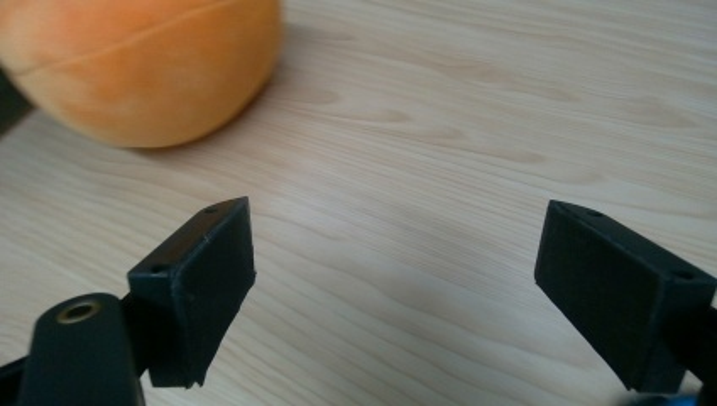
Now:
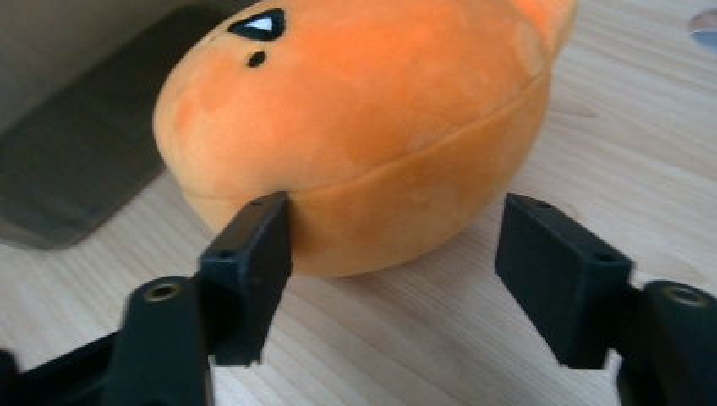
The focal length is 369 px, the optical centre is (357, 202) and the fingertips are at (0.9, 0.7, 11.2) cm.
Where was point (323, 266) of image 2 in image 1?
[127, 101]
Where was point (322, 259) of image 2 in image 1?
[119, 105]
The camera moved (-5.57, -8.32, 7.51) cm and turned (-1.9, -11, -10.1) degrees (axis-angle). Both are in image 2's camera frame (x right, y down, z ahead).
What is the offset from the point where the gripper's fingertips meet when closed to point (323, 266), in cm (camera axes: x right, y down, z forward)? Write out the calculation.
Match in image 1: (127, 101)
Lens distortion: small
Corrected for the turn = (127, 101) rotated by (1.9, 11, 10.1) degrees = (234, 67)
Disparity in y = 67 - 266 = -199 px
Pixels from centre = 67 - 202 = -135 px
Depth = (focal length * move down - pixels from centre * move ahead) / disparity = (369 * (-8.32) - (-135) * 7.51) / (-199) = (-3070.08 - (-1013.85)) / (-199) = -2056.23 / (-199) = 10.3 cm
Right of the camera = (x - centre x) * depth / focal length = (323 - 357) * 10.3 / 369 = -0.9 cm
Down from the camera = (y - centre y) * depth / focal length = (266 - 202) * 10.3 / 369 = 1.8 cm
From the fingertips = (right, down, depth) - fingertips = (-0.9, 1.8, 10.3) - (0.9, 0.7, 11.2) = (-1.8, 1.1, -0.9) cm
Would the fingertips close on that exact spot? yes
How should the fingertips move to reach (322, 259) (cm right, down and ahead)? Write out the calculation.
Match in image 1: (119, 105)
Lens distortion: small
Corrected for the turn = (119, 105) rotated by (1.9, 11, 10.1) degrees = (226, 70)
Disparity in y = 70 - 259 = -189 px
Pixels from centre = 70 - 202 = -132 px
Depth = (focal length * move down - pixels from centre * move ahead) / disparity = (369 * (-8.32) - (-132) * 7.51) / (-189) = (-3070.08 - (-991.32)) / (-189) = -2078.76 / (-189) = 11.0 cm
Right of the camera = (x - centre x) * depth / focal length = (322 - 357) * 11.0 / 369 = -1.0 cm
Down from the camera = (y - centre y) * depth / focal length = (259 - 202) * 11.0 / 369 = 1.7 cm
From the fingertips = (right, down, depth) - fingertips = (-1.0, 1.7, 11.0) - (0.9, 0.7, 11.2) = (-1.9, 1.0, -0.2) cm
Would the fingertips close on that exact spot? yes
